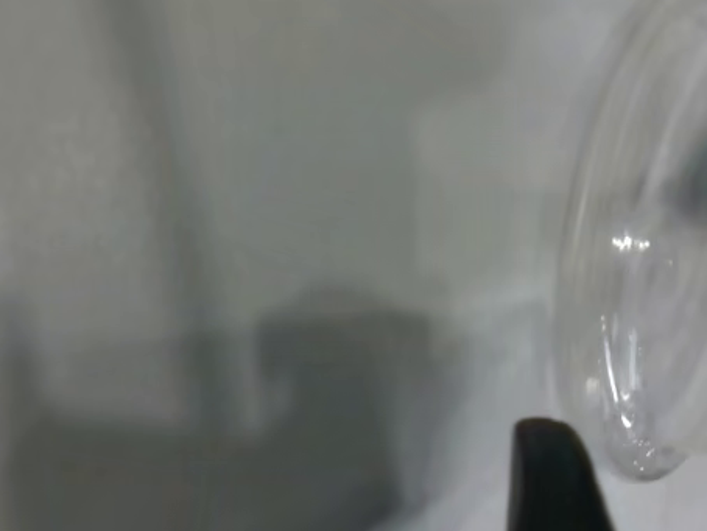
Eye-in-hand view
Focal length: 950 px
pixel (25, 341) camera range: 8 cm
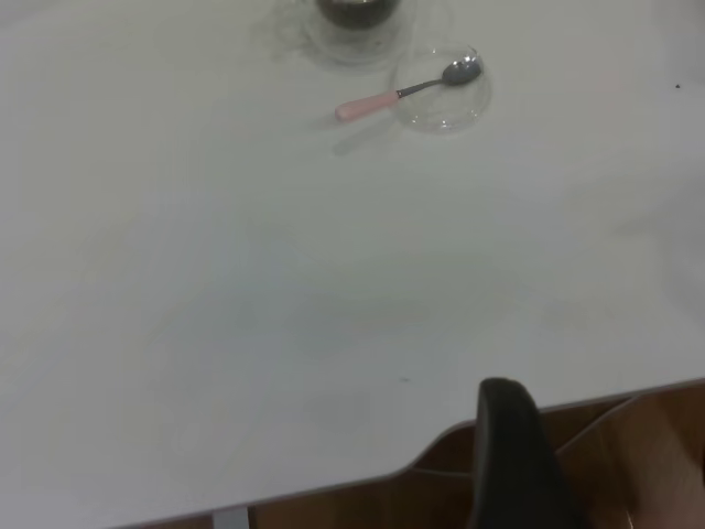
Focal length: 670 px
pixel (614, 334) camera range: 49 cm
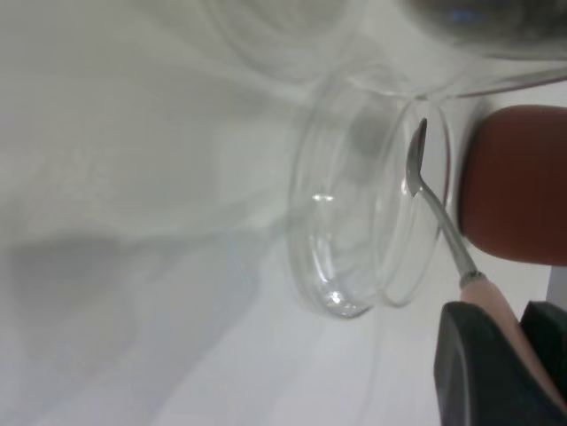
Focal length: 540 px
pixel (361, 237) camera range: 22 cm
